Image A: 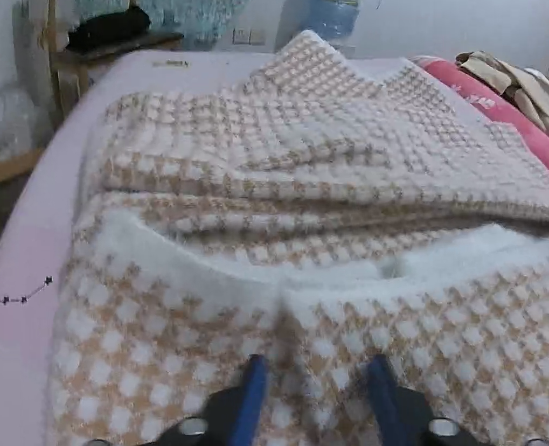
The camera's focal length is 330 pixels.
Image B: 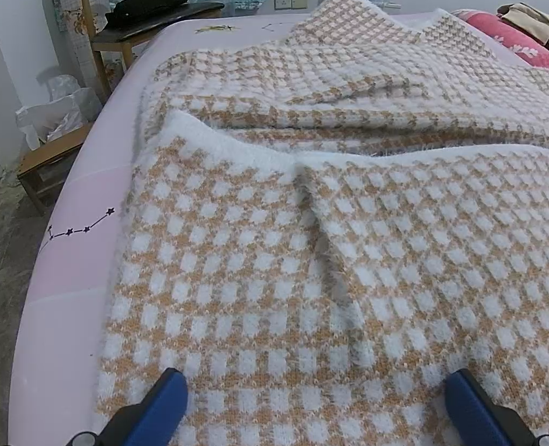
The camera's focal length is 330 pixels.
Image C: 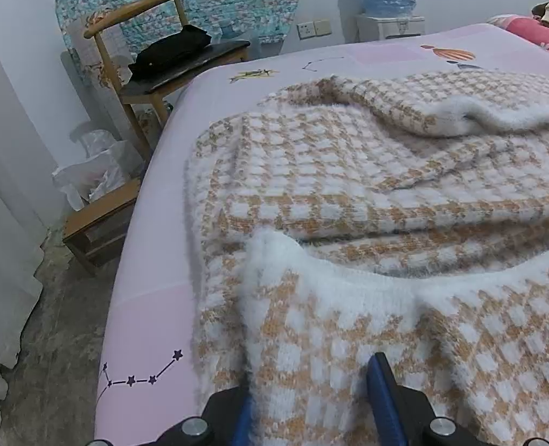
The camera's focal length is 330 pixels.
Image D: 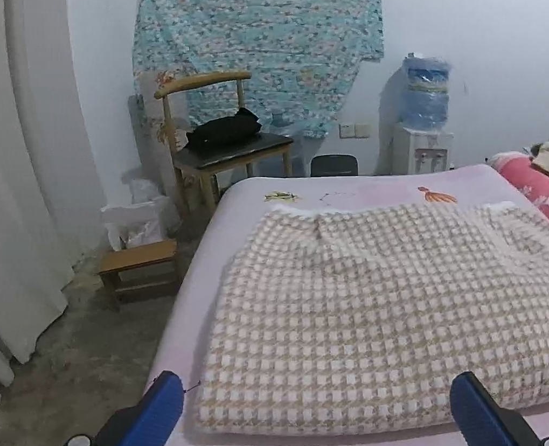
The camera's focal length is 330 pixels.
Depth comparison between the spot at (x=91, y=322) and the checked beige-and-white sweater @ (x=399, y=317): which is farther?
The spot at (x=91, y=322)
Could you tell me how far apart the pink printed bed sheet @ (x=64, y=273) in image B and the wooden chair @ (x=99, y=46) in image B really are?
1.132 m
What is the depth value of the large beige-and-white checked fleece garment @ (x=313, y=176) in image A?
0.186 m
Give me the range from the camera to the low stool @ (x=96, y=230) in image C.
0.975 m
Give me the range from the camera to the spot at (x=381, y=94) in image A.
0.351 m
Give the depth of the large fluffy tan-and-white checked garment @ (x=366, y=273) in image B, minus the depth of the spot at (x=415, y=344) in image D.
-0.109 m
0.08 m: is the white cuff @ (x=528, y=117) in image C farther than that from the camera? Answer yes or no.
Yes
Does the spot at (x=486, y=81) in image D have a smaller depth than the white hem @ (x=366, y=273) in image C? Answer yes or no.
No
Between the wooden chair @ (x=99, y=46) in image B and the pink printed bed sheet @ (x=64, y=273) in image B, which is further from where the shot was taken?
The wooden chair
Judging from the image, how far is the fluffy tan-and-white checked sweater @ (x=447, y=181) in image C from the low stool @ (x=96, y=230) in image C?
1.060 m
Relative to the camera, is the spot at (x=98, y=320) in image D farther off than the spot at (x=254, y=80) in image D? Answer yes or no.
No
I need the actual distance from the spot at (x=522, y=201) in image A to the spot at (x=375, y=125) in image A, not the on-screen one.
0.128 m
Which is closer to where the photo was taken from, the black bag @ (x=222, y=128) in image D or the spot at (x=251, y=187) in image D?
The spot at (x=251, y=187) in image D
